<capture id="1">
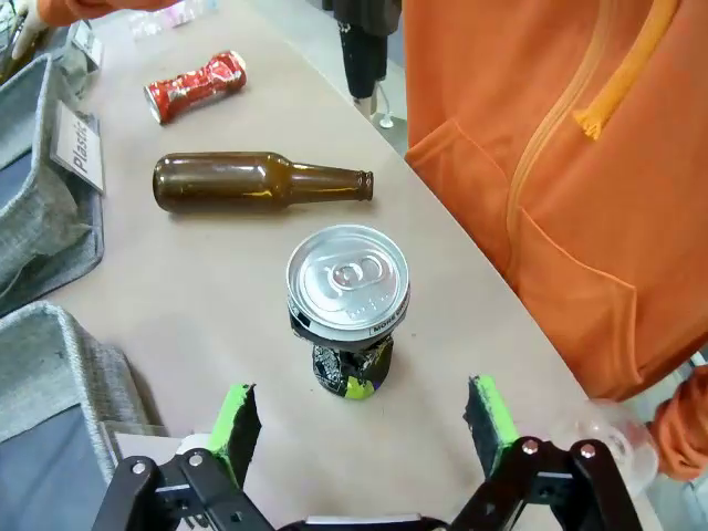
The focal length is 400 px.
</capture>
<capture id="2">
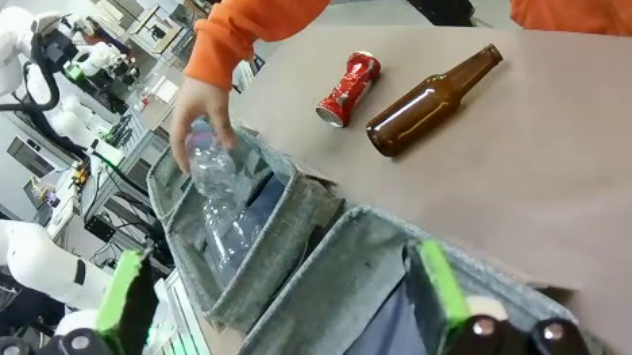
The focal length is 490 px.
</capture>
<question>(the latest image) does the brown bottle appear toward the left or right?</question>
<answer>Right.</answer>
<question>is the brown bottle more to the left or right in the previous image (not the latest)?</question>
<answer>Left.</answer>
